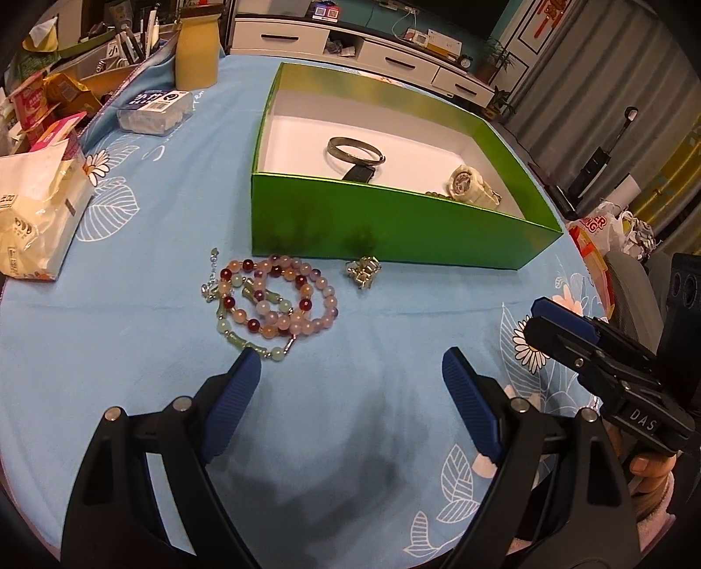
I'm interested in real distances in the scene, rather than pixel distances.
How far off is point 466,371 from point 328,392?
88 mm

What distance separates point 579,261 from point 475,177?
0.307 meters

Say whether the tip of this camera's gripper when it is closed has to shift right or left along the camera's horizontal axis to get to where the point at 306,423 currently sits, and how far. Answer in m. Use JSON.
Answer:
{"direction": "left", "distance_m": 0.025}

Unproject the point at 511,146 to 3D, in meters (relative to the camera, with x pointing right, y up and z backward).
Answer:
(1.435, 1.174, -1.881)

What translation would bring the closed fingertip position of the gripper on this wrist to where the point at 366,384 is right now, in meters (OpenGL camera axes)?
(0.010, -0.032, -0.028)

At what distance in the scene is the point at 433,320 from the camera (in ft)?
0.645

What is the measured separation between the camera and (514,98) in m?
1.871

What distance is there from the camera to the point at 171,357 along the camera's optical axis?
0.423 ft

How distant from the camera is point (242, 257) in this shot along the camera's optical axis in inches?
6.89

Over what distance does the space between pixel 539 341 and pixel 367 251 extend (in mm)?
129

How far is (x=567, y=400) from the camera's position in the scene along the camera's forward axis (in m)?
0.198

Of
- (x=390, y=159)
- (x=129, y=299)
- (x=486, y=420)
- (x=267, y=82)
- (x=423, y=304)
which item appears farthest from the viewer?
(x=267, y=82)

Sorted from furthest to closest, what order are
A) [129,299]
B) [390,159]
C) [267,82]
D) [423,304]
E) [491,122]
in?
[491,122] > [267,82] > [390,159] > [423,304] > [129,299]

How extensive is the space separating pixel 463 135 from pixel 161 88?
0.435 meters

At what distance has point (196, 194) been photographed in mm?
187

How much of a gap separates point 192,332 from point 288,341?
2.40 inches

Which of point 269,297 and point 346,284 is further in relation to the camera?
point 346,284

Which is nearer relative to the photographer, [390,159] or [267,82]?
[390,159]

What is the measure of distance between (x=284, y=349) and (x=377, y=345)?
0.199 feet

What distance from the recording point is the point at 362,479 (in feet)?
0.417

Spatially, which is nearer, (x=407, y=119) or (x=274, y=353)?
(x=274, y=353)

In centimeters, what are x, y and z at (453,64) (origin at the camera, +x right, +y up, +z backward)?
(77.9, 161.8, -144.4)

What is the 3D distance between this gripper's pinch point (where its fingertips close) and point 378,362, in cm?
4.6

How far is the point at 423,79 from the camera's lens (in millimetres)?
1541

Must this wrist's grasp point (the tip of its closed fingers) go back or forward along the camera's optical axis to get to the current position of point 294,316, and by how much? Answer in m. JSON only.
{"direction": "forward", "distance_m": 0.027}

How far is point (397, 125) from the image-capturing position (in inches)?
11.89

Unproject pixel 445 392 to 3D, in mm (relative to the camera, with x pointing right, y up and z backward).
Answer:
(67, -82, -170)
